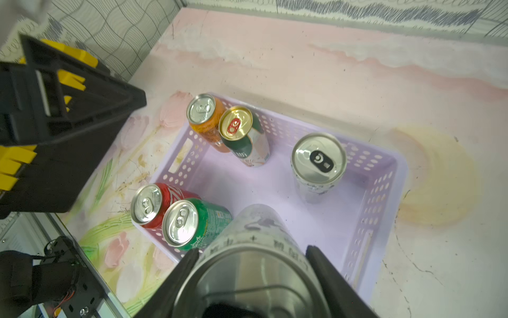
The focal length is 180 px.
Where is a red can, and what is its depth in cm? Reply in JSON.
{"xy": [154, 198], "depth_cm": 26.2}
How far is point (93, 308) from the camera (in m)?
0.343
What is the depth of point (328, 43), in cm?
41.2
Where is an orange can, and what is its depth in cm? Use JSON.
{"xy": [205, 108], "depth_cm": 29.2}
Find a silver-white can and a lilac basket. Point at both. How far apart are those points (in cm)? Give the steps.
Silver-white can: at (318, 156), depth: about 18.6 cm
Lilac basket: at (346, 224), depth: about 28.1 cm
Difference across the image: about 12.9 cm
Depth difference = 28.1 - 18.6 = 9.5 cm
Straight-line distance = sqrt(difference across the image^2 + depth difference^2) = sqrt(12.9^2 + 9.5^2) = 16.0 cm
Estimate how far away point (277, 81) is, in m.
0.416
